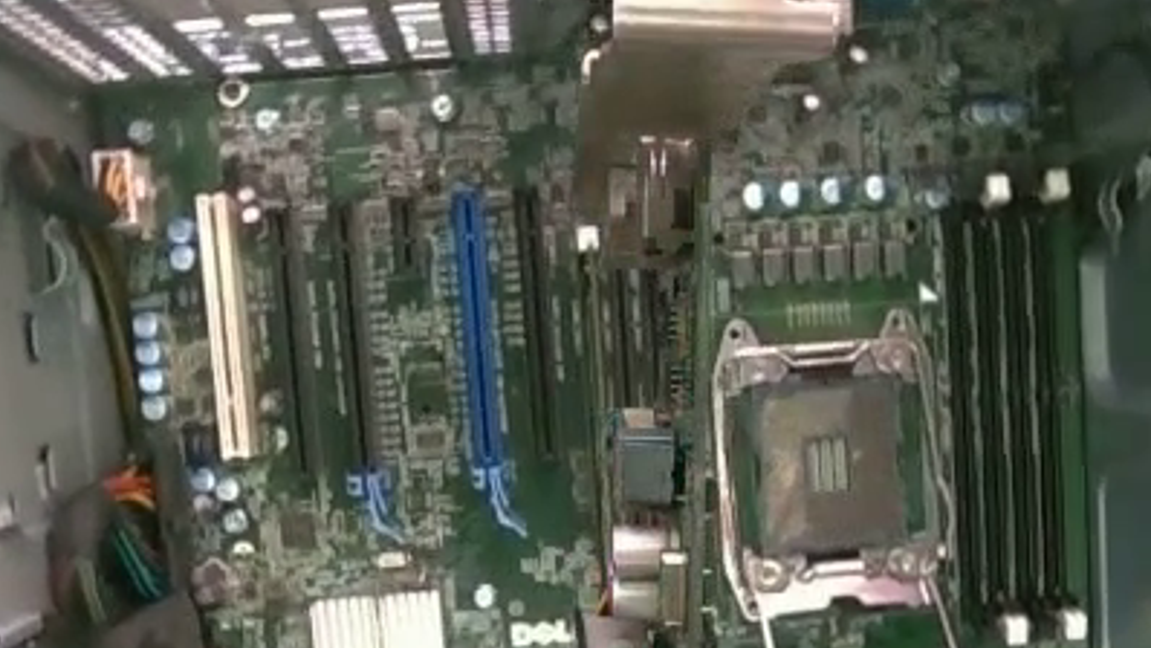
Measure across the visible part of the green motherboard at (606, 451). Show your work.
Real size ~ 30.3 cm
Edge pixels: (194, 501), (1076, 395)
Apparent size = sqrt((1076 - 194)**2 + (501 - 395)**2) = 888 px
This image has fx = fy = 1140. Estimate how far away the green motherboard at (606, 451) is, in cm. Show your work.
Depth = focal length * real size / apparent size = 1140 * 30.3 / 888 = 38.9 cm
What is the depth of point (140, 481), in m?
0.359
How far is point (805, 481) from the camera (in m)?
0.391
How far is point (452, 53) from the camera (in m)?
0.367
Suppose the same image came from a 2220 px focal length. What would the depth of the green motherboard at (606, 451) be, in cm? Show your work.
Depth = focal length * real size / apparent size = 2220 * 30.3 / 888 = 75.8 cm
